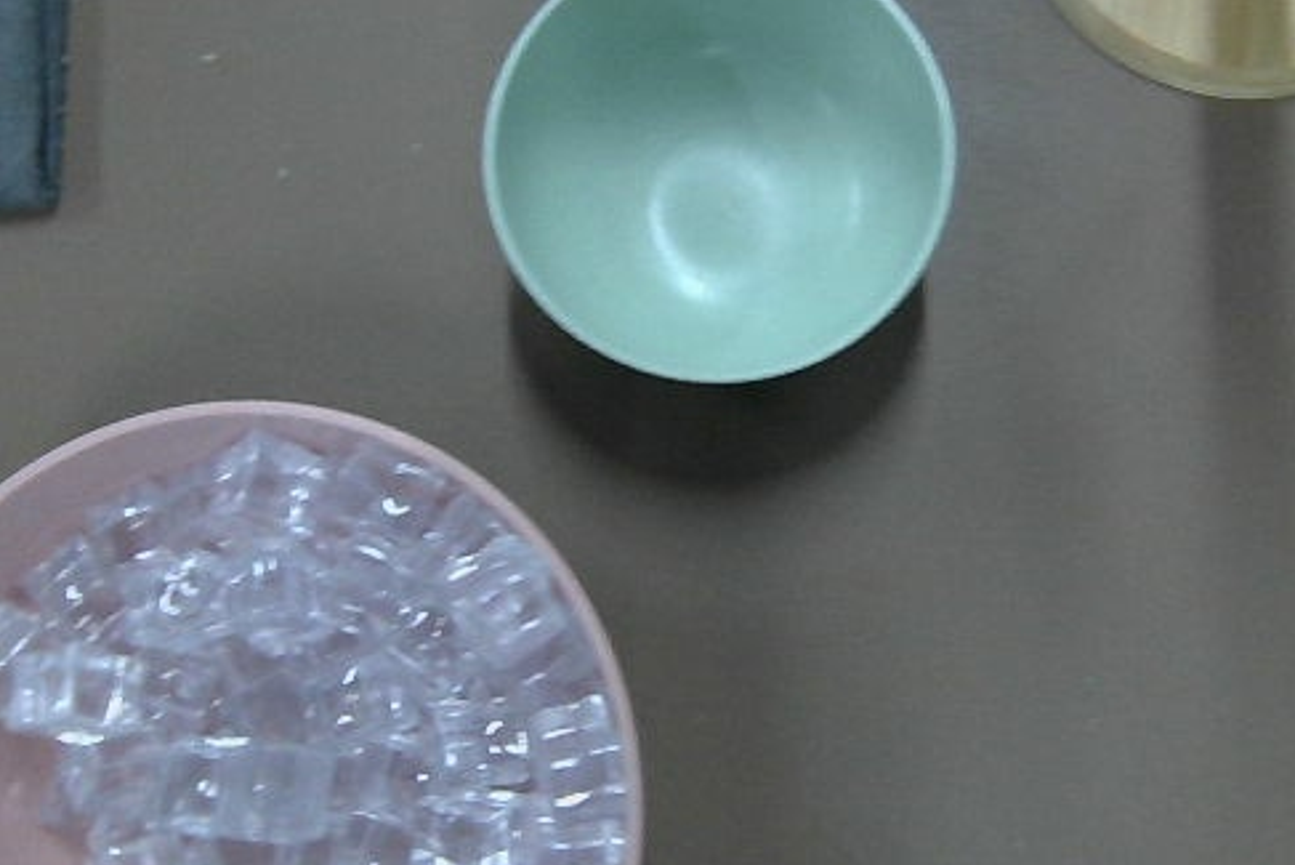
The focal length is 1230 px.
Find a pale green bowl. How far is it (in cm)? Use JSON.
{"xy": [719, 121], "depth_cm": 40.4}
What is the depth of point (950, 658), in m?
0.383
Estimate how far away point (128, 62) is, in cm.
42.5
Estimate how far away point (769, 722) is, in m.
0.383
